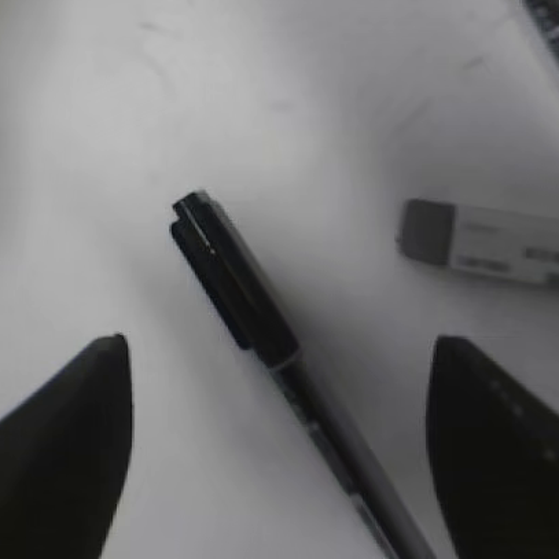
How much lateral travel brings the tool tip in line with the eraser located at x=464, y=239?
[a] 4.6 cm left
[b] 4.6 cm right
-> [b] 4.6 cm right
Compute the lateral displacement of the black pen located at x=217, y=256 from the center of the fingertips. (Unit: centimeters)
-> 1.4 cm left
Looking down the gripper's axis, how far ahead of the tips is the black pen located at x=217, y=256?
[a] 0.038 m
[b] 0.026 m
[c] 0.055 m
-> [c] 0.055 m
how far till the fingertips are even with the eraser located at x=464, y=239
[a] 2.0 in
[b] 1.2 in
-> [a] 2.0 in
